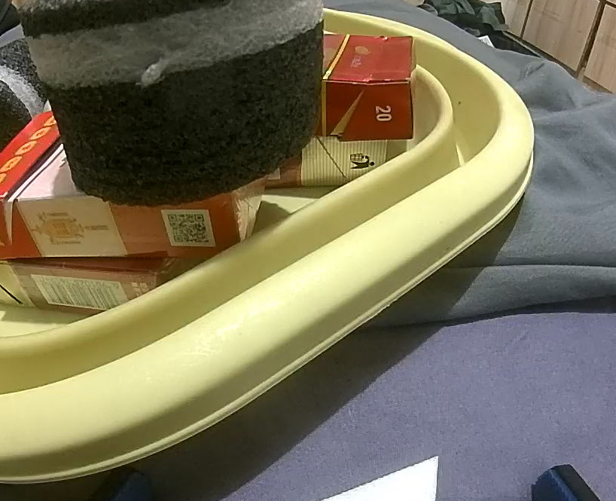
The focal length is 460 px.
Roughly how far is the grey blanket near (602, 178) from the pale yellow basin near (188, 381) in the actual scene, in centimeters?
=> Close to 22.5 cm.
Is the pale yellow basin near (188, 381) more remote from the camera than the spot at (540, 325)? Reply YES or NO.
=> NO
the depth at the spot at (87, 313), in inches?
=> Around 5.8 in.
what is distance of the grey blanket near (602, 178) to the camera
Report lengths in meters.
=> Looks like 0.212 m.
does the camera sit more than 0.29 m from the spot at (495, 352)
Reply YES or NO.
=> NO
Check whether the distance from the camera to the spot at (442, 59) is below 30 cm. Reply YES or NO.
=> YES
